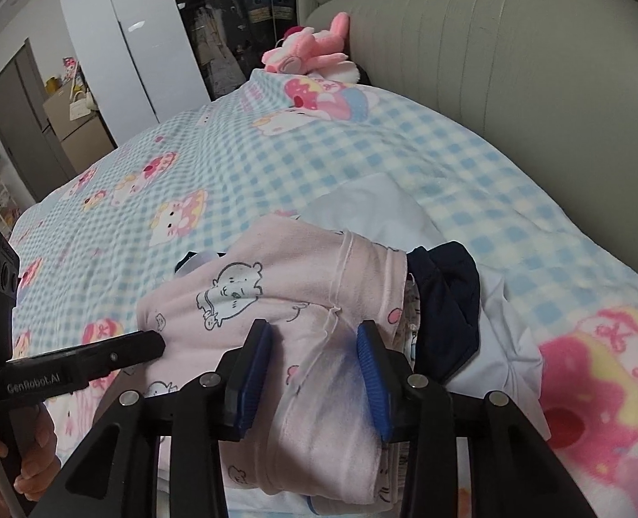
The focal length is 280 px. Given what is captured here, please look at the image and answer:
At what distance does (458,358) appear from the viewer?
12.7 cm

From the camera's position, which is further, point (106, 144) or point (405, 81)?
point (106, 144)

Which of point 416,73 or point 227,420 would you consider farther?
point 416,73

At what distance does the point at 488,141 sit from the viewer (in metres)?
0.291

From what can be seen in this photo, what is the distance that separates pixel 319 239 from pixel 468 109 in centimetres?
32.9

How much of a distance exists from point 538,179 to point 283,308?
0.309m

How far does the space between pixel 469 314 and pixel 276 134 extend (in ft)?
1.195

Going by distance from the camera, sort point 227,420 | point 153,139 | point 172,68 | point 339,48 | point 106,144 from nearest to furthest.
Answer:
1. point 227,420
2. point 339,48
3. point 153,139
4. point 172,68
5. point 106,144

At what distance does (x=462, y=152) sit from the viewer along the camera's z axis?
0.275m

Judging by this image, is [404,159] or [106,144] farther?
[106,144]

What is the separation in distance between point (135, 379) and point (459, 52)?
49.6 cm

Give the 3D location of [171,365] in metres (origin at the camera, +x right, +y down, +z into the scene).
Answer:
(-0.085, 0.062, 0.136)

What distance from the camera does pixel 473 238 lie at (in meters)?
0.197

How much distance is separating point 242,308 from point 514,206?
0.816 feet

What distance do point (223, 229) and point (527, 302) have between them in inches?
13.11

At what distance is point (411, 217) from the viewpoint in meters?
0.215

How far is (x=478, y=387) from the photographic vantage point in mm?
120

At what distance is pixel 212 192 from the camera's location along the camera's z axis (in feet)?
1.363

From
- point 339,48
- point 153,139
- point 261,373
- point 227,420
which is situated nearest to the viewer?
point 227,420

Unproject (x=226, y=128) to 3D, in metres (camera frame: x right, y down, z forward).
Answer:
(-0.190, -0.271, 0.511)

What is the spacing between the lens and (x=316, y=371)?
0.094m

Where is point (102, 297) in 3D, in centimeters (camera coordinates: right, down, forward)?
(-35.2, 6.3, 35.0)

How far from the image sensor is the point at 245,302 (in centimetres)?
13.2
